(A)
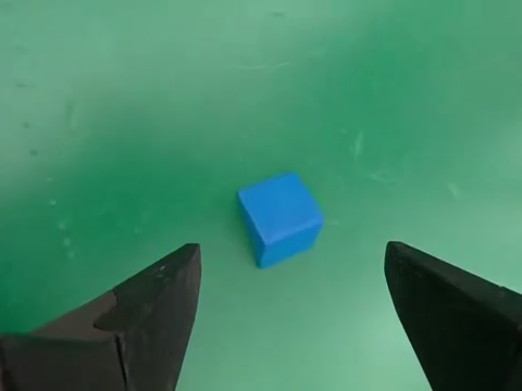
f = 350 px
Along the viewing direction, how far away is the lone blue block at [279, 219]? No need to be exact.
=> 0.15 meters
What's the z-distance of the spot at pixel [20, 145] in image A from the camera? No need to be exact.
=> 0.13 meters
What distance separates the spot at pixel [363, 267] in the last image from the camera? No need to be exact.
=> 0.20 meters
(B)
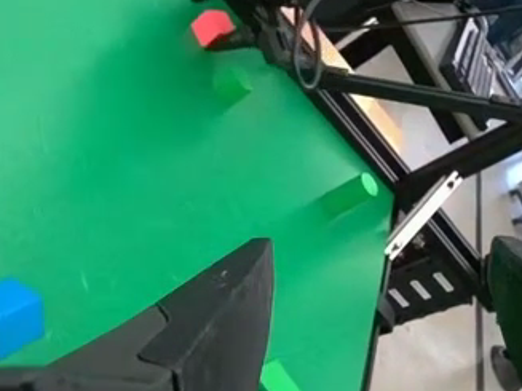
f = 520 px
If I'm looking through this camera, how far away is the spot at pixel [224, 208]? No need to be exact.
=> 0.50 meters
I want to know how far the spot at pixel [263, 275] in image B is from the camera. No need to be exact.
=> 0.09 meters
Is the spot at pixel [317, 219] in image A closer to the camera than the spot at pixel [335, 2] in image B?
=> yes
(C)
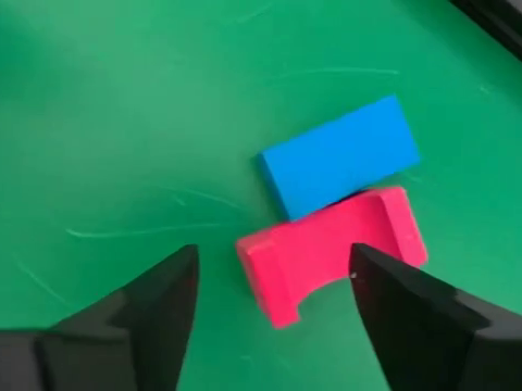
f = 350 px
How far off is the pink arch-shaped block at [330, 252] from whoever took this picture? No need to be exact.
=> 0.13 meters
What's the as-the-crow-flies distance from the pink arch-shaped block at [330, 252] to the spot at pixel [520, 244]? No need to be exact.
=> 0.10 meters
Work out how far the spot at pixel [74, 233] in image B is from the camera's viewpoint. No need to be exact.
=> 0.38 meters
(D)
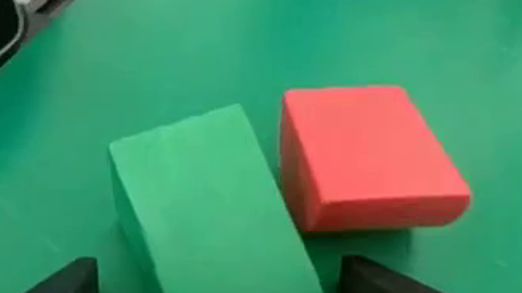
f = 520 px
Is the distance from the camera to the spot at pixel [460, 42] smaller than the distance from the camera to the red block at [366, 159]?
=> no
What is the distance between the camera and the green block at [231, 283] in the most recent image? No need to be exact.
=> 0.09 meters
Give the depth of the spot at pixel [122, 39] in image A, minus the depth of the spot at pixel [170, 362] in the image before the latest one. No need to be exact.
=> 0.06 meters
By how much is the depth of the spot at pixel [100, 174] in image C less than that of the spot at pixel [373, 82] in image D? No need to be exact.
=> 0.03 meters
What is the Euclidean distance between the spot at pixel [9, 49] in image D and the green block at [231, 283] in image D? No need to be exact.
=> 0.11 meters
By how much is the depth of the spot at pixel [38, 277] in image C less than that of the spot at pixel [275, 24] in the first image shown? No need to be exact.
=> 0.03 meters
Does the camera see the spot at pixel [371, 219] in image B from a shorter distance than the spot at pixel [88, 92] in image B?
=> no
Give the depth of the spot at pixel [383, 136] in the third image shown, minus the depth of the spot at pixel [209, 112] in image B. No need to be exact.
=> -0.40 meters
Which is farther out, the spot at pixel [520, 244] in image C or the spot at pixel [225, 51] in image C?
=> the spot at pixel [520, 244] in image C
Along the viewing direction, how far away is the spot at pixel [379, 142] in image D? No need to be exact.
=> 0.11 meters
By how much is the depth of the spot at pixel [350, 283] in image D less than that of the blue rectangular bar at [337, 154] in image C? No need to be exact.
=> 0.03 meters
